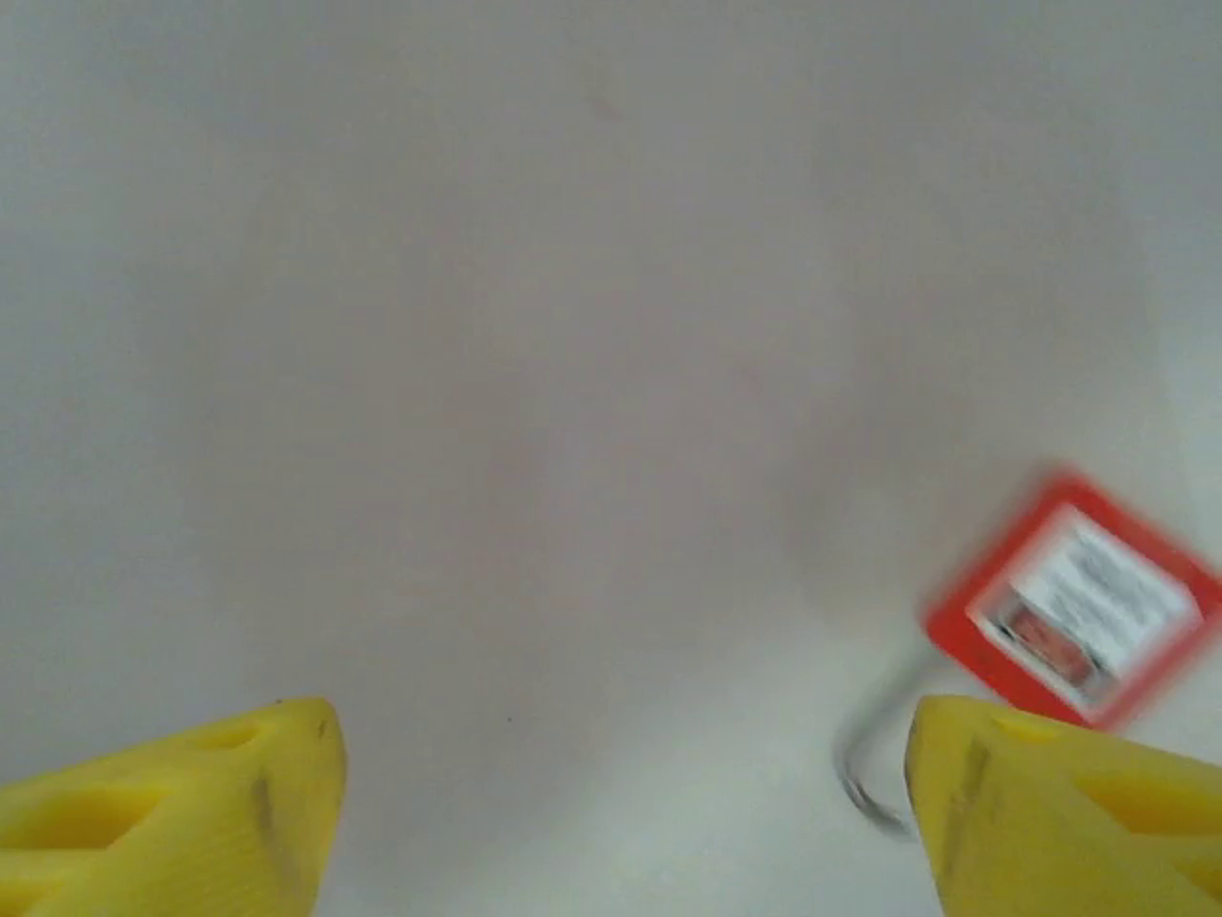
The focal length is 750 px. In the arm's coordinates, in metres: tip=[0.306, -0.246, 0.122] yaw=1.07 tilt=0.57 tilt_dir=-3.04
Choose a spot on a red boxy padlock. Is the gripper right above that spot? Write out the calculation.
Red boxy padlock: pixel (1083, 606)
Spot straight below the gripper: (763, 598)
Offset right in the image ≈ 0.067 m
Offset up in the image ≈ 0.005 m
Image right, in the arm's axes = (cos(yaw), sin(yaw)) = (cos(1.07), sin(1.07)) = (0.480, 0.877)
Image up, in the arm's axes = (-sin(yaw), cos(yaw)) = (-0.877, 0.480)
Move = offset right · image right + offset up · image up = 0.067 · (0.480, 0.877) + 0.005 · (-0.877, 0.480) = (0.028, 0.061) m
New position = tip + move = (0.306, -0.246) + (0.028, 0.061) = (0.334, -0.185) m
Distance to move = √(0.028² + 0.061²) = 0.067 m
Lined up (within 0.02 m)? 0.067 ≥ 0.02, so no
